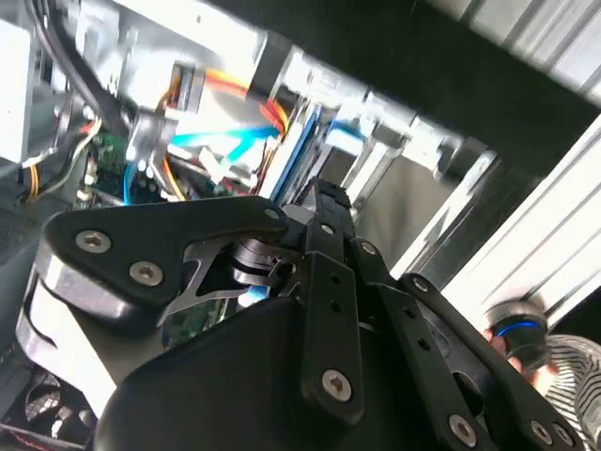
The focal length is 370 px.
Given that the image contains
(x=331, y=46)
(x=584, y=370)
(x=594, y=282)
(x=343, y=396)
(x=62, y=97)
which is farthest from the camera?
(x=584, y=370)

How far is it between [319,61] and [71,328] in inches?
4.68

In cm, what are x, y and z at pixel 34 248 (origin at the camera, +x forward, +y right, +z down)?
(32.6, -23.4, 2.2)

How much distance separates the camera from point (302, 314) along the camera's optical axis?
0.260 ft

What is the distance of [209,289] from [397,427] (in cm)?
5.8

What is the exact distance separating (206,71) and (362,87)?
82mm

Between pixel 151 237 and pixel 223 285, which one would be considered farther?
pixel 223 285

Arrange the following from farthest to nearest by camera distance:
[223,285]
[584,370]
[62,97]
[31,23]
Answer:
[584,370] → [62,97] → [31,23] → [223,285]

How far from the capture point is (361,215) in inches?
14.00

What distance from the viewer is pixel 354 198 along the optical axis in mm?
358

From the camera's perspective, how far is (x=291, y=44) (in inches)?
5.41

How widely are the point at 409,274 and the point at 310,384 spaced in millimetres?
71

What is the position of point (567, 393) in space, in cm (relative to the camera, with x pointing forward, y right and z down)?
(71.0, 51.8, 32.7)

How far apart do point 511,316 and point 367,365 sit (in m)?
0.406

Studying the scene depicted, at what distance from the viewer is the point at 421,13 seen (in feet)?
0.425

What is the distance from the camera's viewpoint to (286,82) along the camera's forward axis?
0.149m

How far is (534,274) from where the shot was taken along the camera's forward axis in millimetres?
403

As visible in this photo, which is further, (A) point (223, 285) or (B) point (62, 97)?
(B) point (62, 97)

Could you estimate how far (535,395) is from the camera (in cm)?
9.1

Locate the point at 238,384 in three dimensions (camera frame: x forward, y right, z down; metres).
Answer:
(0.063, -0.010, 0.027)

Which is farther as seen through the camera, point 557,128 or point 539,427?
point 557,128

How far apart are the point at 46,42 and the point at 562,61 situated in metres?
0.355

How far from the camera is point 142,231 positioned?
81mm
